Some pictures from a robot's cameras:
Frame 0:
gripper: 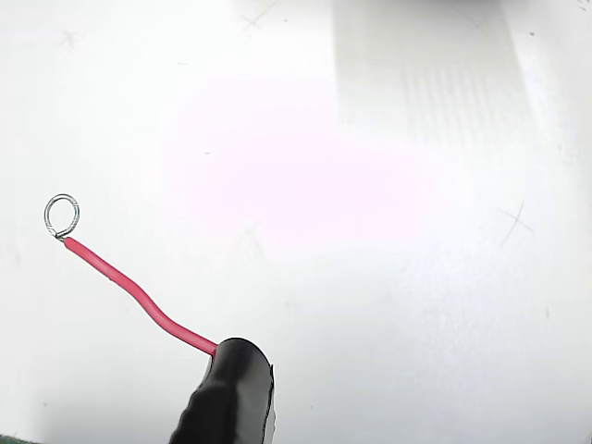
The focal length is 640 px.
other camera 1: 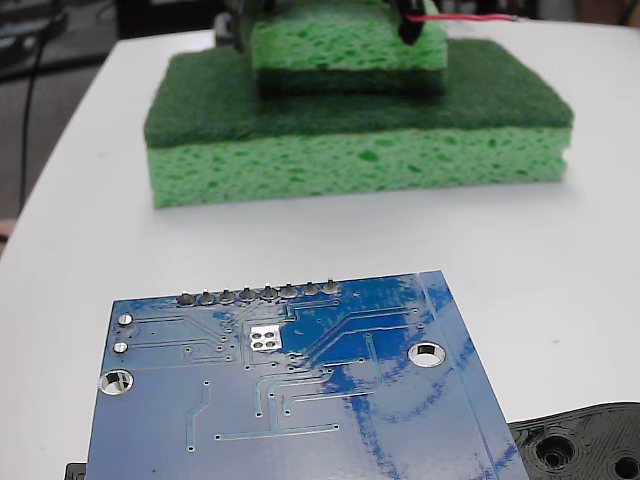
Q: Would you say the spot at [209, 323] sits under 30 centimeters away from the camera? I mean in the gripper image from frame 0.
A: yes
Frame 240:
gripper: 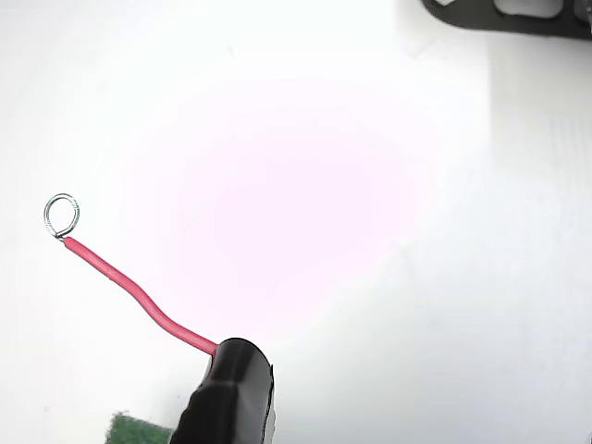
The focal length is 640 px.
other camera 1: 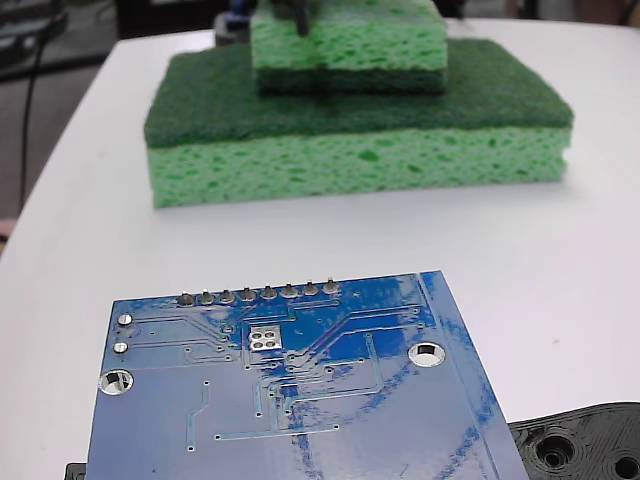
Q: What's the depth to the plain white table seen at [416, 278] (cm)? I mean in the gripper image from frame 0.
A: I'd say 24.6 centimeters.
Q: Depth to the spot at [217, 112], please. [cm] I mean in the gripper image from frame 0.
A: Looks like 28.1 centimeters.
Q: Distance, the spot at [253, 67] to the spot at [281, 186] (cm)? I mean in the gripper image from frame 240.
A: About 8.3 centimeters, straight-line.
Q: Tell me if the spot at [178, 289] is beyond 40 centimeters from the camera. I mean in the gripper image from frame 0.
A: no
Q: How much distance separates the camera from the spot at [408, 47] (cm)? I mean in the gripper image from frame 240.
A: About 33.2 centimeters from the camera.
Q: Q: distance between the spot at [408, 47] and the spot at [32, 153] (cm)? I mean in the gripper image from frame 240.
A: I'd say 22.9 centimeters.
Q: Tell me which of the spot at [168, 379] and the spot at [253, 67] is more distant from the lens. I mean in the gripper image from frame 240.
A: Looks like the spot at [253, 67].
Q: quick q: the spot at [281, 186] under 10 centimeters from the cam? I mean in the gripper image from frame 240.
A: no
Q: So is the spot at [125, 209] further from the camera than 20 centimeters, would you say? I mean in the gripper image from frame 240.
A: yes
